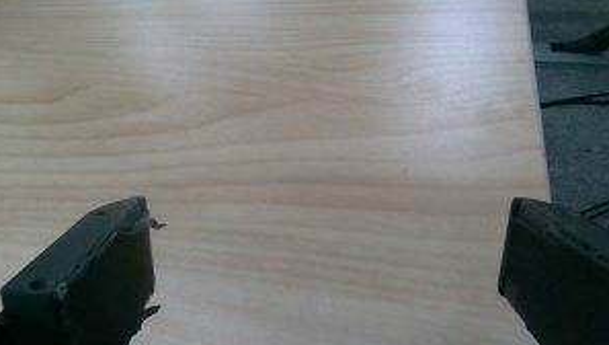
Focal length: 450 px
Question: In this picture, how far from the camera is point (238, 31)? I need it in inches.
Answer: About 9.0in.

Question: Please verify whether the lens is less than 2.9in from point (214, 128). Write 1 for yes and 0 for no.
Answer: 0

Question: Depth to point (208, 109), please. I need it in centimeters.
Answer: About 18.9cm.

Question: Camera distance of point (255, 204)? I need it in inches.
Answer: About 6.0in.

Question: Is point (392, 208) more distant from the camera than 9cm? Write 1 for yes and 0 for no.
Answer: 1

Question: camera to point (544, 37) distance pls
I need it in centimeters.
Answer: About 123.3cm.

